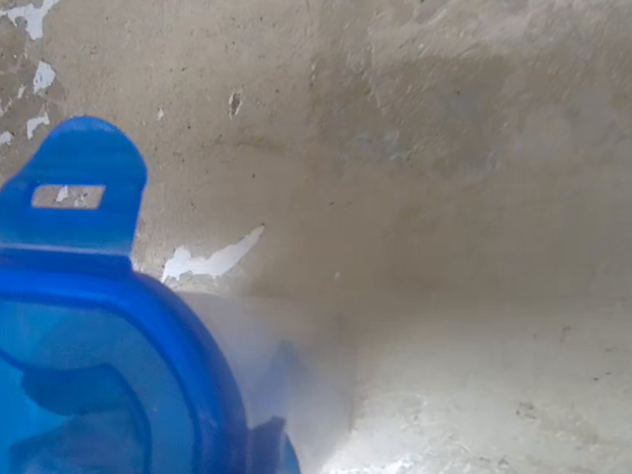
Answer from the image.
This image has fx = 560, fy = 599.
Prompt: depth check: point (497, 359) vs point (230, 27), which is farther
Response: The farther one is point (230, 27).

Prompt: Which is nearer to us in this shot, point (1, 458) or point (558, 330)?
Response: Point (1, 458).

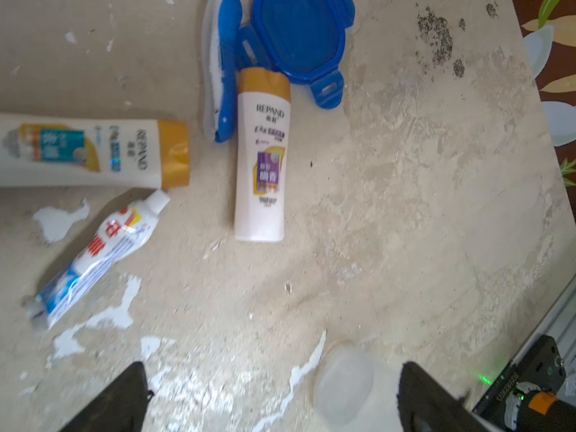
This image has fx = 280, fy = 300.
Prompt: depth check: point (170, 210) vs point (542, 132), which is farther
Response: The farther one is point (542, 132).

Prompt: Which is nearer to us in this shot, point (257, 266) or point (529, 427)?
Response: Point (257, 266).

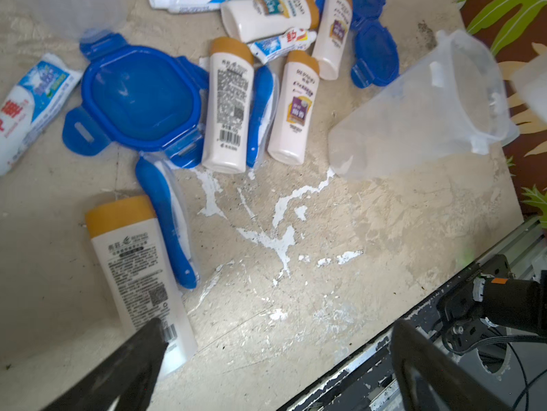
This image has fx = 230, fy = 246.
Prompt: depth check: point (496, 254) vs point (482, 318), which is farther
Response: The farther one is point (496, 254).

Prompt: Which is nearer to us in this shot, point (117, 213) or point (532, 15)?
Response: Point (117, 213).

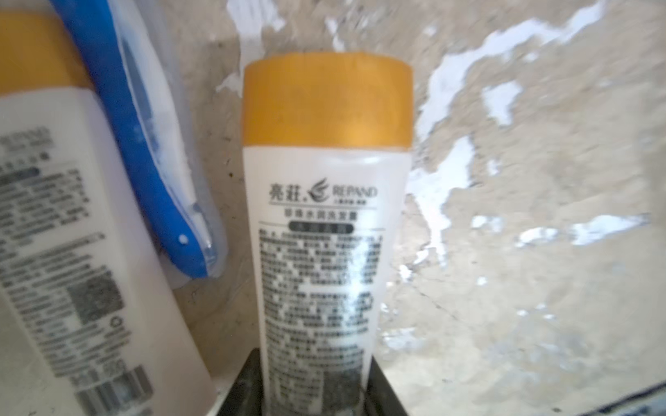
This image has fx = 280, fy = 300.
Prompt: depth check: point (454, 128) vs point (495, 333), which is farther
Response: The farther one is point (495, 333).

Prompt: Which is nearer to us in this shot, point (522, 200) or point (182, 2)?
Response: Point (182, 2).

